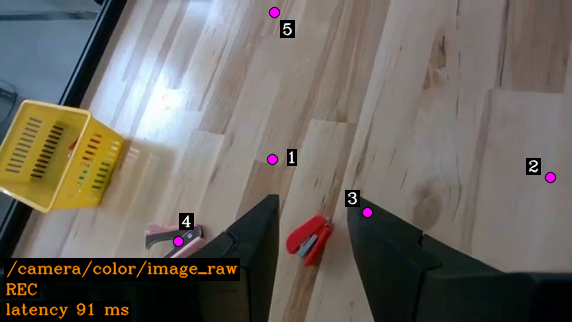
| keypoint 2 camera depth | 18.9cm |
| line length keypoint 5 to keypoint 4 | 26.4cm |
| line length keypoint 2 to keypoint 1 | 20.6cm |
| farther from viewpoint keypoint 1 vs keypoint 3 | keypoint 1 |
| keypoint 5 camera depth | 32.6cm |
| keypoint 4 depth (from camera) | 26.9cm |
